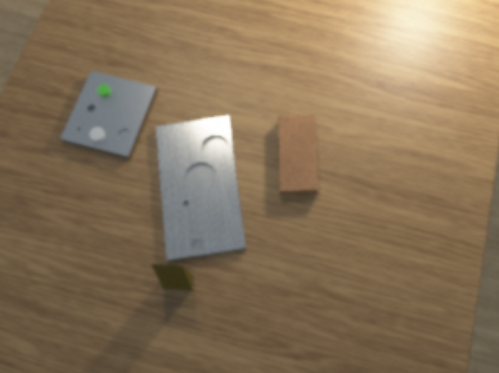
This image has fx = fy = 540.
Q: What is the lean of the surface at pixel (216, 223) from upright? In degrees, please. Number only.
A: 90
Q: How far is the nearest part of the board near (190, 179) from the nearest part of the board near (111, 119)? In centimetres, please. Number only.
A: 2.2
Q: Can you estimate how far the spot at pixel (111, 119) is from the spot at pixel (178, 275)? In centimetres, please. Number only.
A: 28.6
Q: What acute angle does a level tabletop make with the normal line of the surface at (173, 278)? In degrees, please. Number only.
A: 13
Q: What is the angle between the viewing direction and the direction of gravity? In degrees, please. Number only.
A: 18
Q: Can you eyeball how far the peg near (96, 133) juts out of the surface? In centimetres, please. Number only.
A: 0.8
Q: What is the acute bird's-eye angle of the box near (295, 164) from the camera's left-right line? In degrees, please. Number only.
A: 90
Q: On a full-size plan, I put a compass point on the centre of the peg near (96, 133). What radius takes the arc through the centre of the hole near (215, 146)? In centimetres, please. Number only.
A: 18.3
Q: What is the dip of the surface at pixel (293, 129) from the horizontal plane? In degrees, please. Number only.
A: 0
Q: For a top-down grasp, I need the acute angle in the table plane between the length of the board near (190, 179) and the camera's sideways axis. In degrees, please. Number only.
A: 82
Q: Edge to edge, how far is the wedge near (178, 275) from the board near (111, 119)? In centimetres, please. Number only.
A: 19.1
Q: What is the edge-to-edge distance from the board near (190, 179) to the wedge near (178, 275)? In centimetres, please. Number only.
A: 1.9
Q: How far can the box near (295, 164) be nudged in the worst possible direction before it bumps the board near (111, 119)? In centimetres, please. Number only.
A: 20.5
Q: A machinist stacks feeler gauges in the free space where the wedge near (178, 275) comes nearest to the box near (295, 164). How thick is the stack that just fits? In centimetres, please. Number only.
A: 17.5
